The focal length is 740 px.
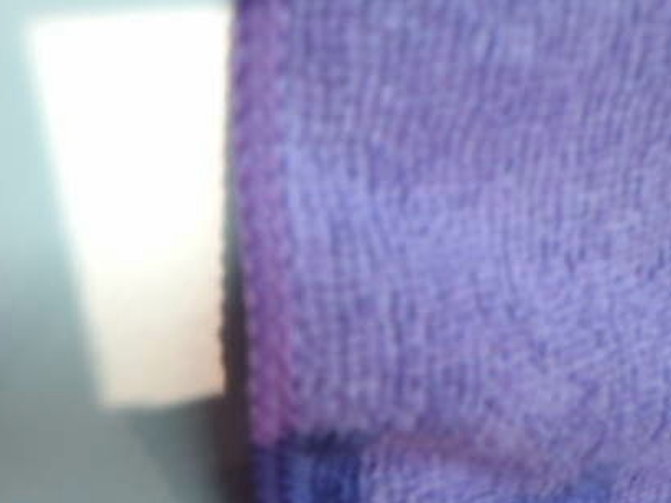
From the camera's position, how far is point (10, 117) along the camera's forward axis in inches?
3.01

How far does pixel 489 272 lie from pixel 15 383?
55 mm

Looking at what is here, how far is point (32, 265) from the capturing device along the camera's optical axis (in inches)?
3.17

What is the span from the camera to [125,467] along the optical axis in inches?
3.54

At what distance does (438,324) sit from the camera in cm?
9.2

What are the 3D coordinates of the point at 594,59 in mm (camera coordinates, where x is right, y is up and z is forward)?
(32, 23, 90)

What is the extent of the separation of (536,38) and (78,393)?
66 millimetres

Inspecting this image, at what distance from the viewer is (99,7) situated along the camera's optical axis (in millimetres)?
76

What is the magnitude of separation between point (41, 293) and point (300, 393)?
1.17 inches

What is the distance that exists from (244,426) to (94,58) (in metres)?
0.045

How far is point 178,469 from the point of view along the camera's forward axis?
3.61 inches

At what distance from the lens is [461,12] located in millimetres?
84

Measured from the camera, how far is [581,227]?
96 mm

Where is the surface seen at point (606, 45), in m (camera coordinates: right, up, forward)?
(0.033, 0.025, 0.090)

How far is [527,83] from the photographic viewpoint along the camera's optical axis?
89 mm

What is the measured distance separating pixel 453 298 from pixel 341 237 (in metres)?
0.017

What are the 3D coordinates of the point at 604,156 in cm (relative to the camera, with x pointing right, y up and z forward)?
(3.5, 1.2, 9.4)

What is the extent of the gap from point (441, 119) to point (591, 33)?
0.021 meters
